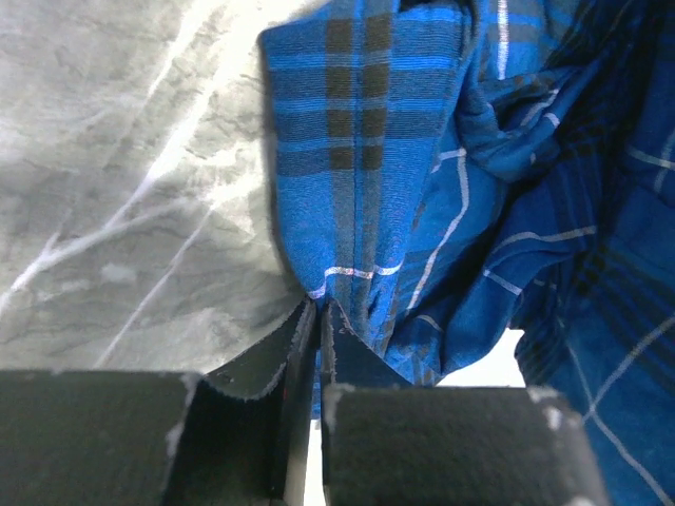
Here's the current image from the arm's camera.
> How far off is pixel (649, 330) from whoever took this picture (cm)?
It's 14.3 centimeters away.
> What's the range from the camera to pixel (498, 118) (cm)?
It's about 15.5 centimeters away.
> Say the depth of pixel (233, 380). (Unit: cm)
Roughly 7.5 centimeters.
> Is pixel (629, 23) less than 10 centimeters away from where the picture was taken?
no
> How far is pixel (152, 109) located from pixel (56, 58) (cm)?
Best guess: 1.9 centimeters.
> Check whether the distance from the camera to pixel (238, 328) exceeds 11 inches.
no
